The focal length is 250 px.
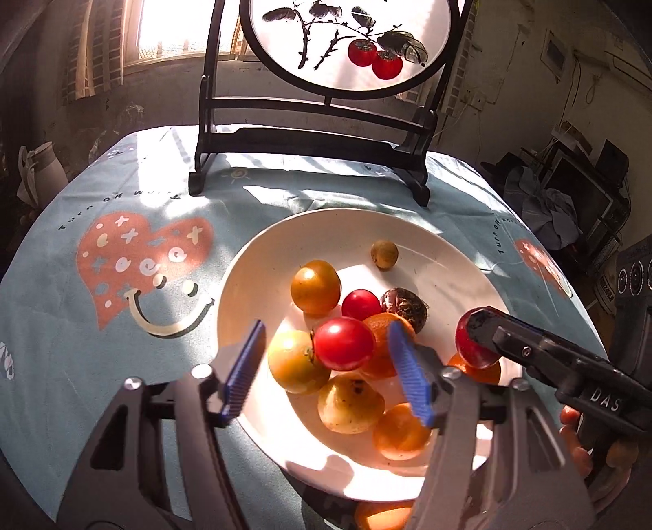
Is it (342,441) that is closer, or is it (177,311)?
(342,441)

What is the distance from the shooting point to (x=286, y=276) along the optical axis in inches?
8.24

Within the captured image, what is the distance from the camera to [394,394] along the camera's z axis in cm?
15.5

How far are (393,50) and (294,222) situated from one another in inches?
10.99

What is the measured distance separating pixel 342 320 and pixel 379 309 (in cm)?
5.7

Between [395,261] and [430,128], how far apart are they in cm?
25.3

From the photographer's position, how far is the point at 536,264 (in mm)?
316

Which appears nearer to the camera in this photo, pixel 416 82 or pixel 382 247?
pixel 382 247

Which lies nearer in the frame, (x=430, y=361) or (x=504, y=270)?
(x=430, y=361)

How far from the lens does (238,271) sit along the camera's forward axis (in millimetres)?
174

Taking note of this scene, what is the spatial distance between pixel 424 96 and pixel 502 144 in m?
0.70

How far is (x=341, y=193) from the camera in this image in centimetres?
32.6

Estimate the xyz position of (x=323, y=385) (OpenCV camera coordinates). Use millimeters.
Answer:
(-1, 73, 132)

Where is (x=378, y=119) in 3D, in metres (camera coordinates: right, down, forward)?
(0.080, -0.212, 0.334)

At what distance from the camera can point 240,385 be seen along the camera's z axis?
0.248 feet

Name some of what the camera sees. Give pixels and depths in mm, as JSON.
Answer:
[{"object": "red tomato", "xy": [344, 343], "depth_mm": 122}, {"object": "plate", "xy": [448, 261], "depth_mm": 250}]

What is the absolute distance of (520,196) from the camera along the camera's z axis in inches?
32.55

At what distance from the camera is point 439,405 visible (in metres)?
0.06
